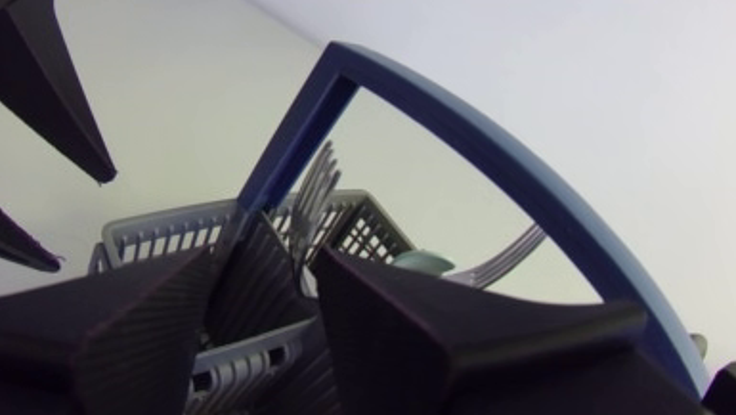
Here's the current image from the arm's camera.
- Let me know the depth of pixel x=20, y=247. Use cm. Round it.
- 10 centimeters
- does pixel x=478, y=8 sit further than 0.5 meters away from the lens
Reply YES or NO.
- YES
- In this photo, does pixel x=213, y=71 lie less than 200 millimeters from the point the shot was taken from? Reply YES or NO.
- NO
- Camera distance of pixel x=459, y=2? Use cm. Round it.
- 62 centimeters
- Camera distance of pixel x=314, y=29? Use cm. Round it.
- 75 centimeters
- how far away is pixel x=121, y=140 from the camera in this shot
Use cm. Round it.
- 34 centimeters
